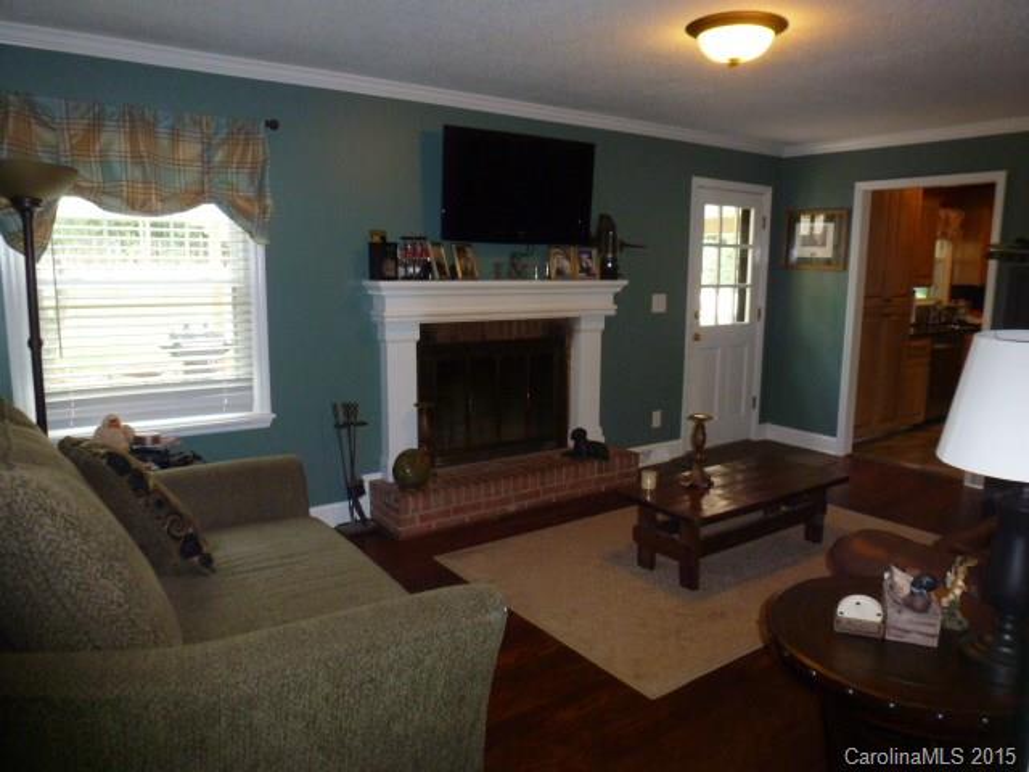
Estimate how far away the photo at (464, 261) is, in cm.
407.2
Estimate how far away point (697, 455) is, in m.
3.450
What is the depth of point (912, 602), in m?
1.683
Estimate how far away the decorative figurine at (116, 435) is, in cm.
305.0
